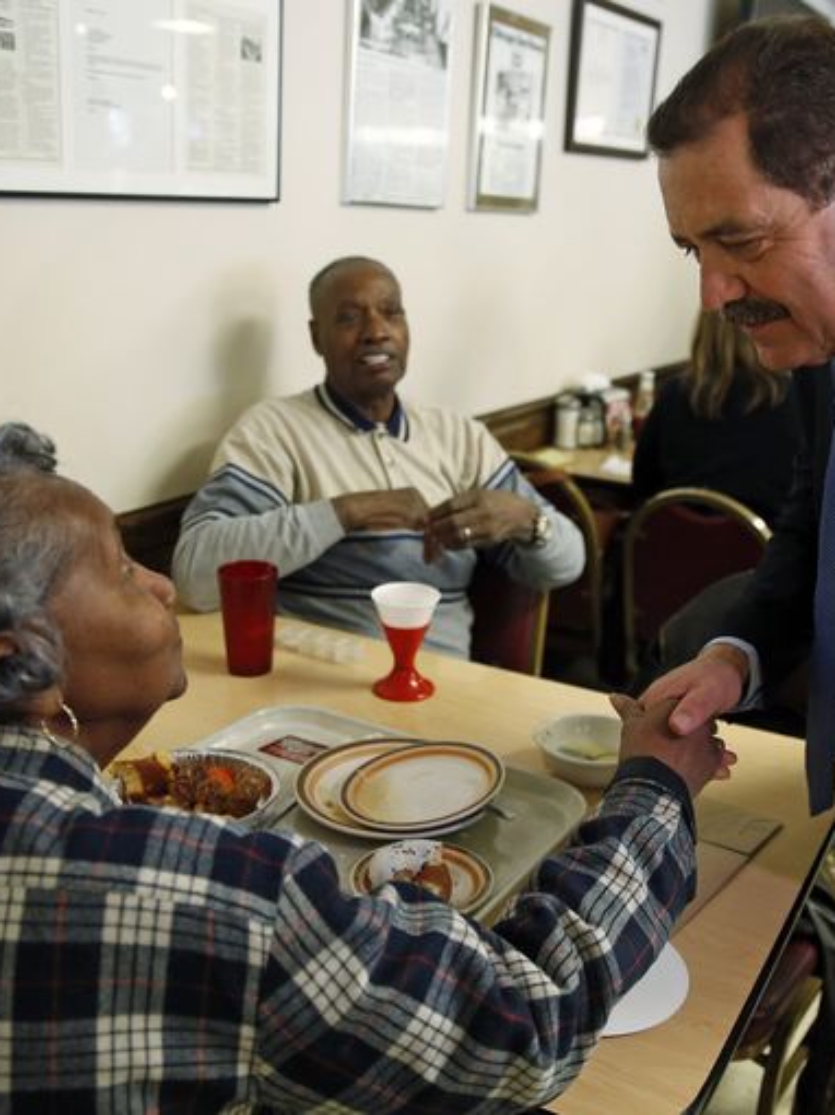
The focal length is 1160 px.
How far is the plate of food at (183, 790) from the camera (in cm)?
128.2
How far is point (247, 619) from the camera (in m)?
1.668
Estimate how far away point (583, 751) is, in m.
1.457
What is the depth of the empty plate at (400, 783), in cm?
131.7
